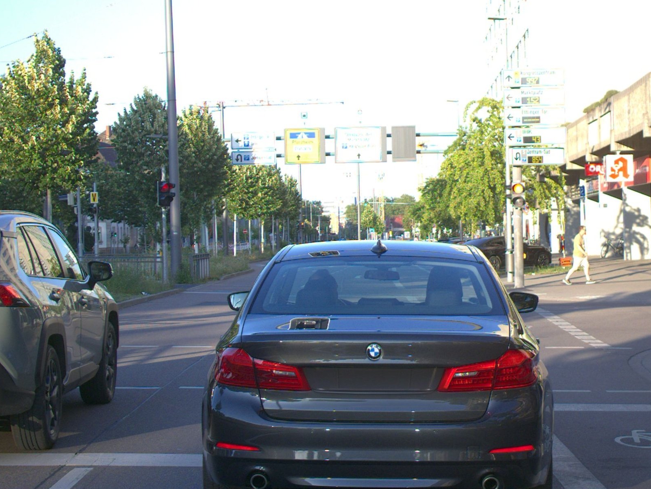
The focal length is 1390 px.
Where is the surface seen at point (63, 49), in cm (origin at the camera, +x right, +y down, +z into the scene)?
(-655, -484, 3487)

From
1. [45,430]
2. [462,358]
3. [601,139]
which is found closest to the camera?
[462,358]

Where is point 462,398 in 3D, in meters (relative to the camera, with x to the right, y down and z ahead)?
(0.64, 0.71, 6.49)

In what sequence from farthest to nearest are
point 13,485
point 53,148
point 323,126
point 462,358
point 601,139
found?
point 323,126
point 601,139
point 53,148
point 13,485
point 462,358

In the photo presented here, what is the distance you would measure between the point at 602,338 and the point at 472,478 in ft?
45.4

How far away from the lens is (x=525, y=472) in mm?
6508

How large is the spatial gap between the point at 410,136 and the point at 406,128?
480 mm

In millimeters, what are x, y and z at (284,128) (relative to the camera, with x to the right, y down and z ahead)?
(-2210, -6189, 74965)

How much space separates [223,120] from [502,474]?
5646 cm

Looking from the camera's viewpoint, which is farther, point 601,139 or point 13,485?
point 601,139

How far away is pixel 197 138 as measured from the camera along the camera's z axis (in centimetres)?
5236

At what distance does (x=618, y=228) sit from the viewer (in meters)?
69.0

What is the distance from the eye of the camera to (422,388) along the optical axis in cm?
652

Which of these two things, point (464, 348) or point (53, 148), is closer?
point (464, 348)

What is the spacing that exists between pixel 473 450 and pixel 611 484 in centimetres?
235

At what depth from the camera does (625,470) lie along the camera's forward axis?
898 cm

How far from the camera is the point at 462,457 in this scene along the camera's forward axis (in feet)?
21.0

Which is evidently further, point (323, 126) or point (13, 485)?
point (323, 126)

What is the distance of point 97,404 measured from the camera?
12.1m

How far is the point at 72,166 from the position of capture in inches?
1359

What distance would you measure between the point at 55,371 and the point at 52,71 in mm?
25419

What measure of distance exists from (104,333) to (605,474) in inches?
180

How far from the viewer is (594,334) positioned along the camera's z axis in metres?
20.5
